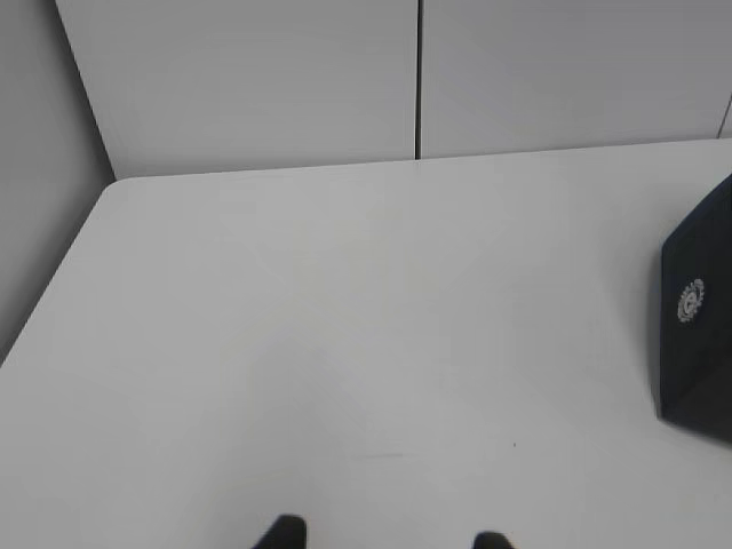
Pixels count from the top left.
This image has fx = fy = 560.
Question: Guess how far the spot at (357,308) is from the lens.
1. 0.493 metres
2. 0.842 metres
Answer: 1. 0.493 metres

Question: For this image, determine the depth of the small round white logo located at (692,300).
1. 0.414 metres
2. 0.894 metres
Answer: 1. 0.414 metres

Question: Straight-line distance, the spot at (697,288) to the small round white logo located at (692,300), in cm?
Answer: 0.9 centimetres

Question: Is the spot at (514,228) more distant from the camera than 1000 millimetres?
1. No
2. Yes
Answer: 1. No

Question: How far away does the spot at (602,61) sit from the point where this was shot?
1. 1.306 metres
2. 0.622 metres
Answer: 2. 0.622 metres

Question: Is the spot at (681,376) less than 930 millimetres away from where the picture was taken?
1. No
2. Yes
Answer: 2. Yes

